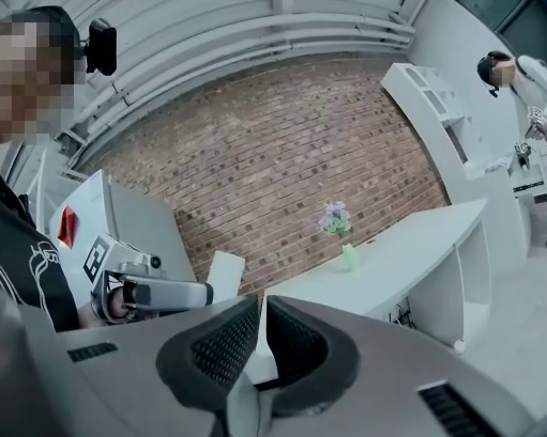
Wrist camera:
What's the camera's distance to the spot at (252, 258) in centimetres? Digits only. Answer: 108.3
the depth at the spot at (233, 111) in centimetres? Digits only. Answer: 118.6
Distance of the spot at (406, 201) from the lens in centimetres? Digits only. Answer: 117.0
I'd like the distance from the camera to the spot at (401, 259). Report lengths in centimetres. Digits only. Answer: 60.2
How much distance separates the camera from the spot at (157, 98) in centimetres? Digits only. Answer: 114.1
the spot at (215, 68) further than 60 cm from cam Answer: yes
